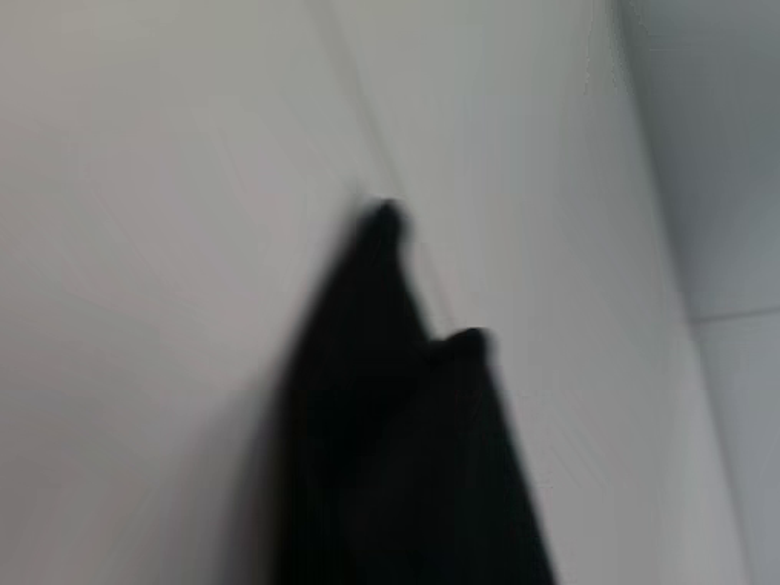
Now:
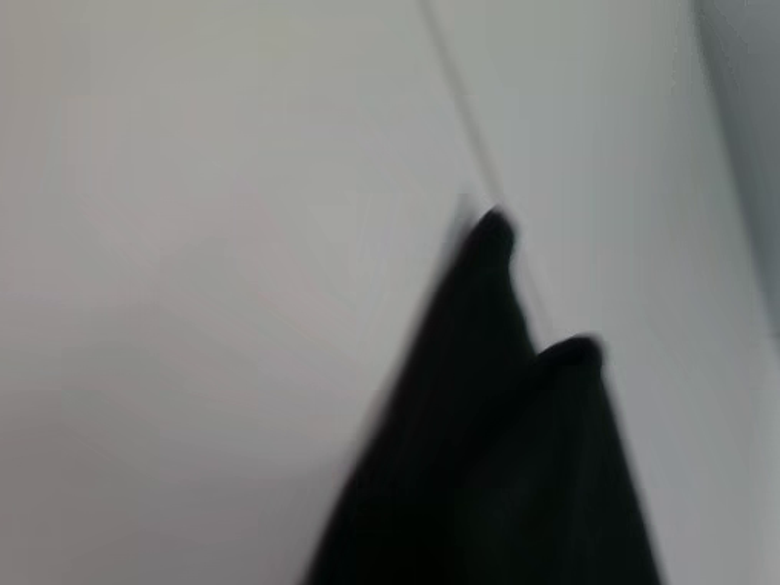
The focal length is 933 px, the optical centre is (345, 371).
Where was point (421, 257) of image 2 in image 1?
[306, 248]
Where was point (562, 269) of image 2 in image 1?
[463, 260]
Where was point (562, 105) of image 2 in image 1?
[467, 96]
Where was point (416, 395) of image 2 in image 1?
[296, 388]
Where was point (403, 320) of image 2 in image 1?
[284, 312]
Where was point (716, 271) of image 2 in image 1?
[629, 260]
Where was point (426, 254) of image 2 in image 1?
[311, 245]
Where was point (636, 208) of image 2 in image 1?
[545, 199]
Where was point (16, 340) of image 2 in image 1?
out of view
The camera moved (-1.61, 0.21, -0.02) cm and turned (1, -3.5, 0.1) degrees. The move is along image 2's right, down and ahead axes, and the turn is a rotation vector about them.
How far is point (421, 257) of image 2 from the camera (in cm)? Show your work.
Same point in image 1: (306, 248)
Lens distortion: small
Corrected for the turn = (306, 248) rotated by (-1, 3.5, -0.1) degrees = (363, 265)
Parallax in x = 363 - 421 = -58 px
Pixels from centre = 363 - 345 = 18 px
Depth = (focal length × move right - pixels from centre × move ahead) / parallax = (933 × (-1.61) - 18 × (-0.02)) / (-58) = (-1502.13 - (-0.36)) / (-58) = -1501.77 / (-58) = 25.9 cm
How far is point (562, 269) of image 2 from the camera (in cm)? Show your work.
Same point in image 1: (463, 260)
Lens distortion: small
Corrected for the turn = (463, 260) rotated by (-1, 3.5, -0.1) degrees = (521, 275)
Parallax in x = 521 - 562 = -41 px
Pixels from centre = 521 - 345 = 176 px
Depth = (focal length × move right - pixels from centre × move ahead) / parallax = (933 × (-1.61) - 176 × (-0.02)) / (-41) = (-1502.13 - (-3.52)) / (-41) = -1498.61 / (-41) = 36.6 cm
